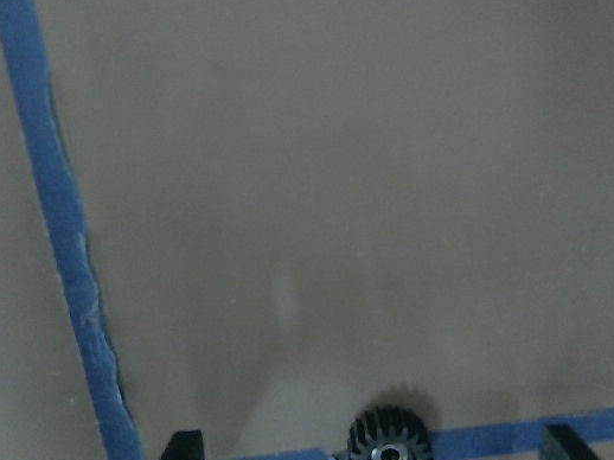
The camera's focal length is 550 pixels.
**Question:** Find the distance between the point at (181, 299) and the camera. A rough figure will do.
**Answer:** 14 centimeters

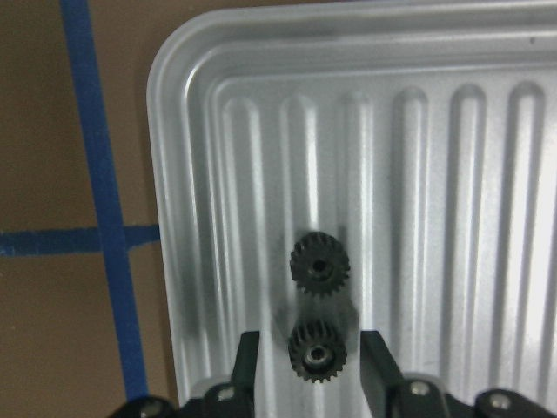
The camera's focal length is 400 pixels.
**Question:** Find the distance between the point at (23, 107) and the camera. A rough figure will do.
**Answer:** 15 centimeters

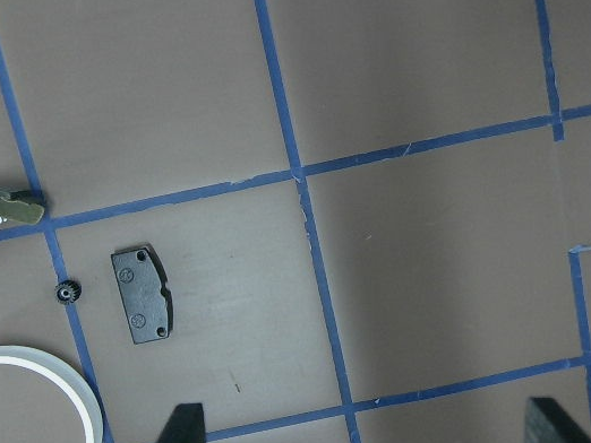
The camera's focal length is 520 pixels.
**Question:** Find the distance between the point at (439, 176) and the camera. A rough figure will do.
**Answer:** 48 centimeters

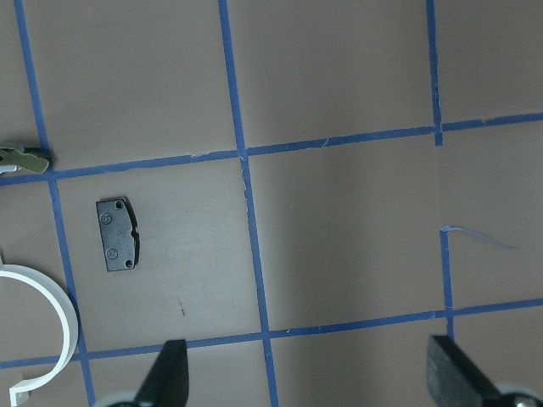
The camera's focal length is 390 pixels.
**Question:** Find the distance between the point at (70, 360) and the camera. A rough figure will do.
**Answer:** 51 centimeters

